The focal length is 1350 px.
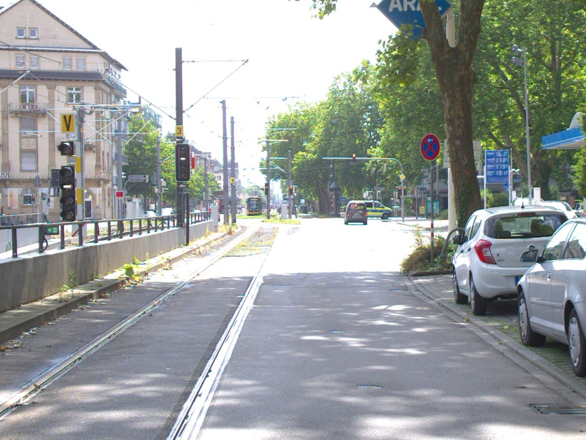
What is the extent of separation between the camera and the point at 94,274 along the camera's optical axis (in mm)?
24432

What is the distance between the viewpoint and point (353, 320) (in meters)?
18.0

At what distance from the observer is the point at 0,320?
16.6 m

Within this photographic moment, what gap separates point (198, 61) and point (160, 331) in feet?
107

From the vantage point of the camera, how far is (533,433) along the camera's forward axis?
8.96m

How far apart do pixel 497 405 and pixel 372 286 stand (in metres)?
15.5

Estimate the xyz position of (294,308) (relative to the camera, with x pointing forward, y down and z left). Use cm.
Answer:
(2028, 132, -2)

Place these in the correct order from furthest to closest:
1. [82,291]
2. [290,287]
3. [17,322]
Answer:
[290,287] > [82,291] > [17,322]

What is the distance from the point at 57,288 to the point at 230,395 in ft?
34.2

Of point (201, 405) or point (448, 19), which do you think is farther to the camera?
point (448, 19)

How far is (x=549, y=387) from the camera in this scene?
11.5 m

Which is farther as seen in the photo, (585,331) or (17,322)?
(17,322)

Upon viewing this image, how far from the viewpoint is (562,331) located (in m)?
13.0

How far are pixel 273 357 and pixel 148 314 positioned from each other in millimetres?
6065

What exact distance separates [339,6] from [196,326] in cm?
2191

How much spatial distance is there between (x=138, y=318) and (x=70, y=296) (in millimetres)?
2664

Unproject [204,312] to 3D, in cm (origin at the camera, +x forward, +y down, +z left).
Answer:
(1921, 131, 125)

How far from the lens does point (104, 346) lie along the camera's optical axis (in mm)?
14989

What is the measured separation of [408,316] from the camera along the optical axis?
1873 centimetres

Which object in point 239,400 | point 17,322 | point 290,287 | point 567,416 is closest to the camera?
point 567,416

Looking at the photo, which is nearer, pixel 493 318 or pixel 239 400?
pixel 239 400

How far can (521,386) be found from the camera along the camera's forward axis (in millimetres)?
11484

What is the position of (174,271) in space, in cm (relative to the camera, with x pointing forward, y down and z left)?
(3084, 117, 269)
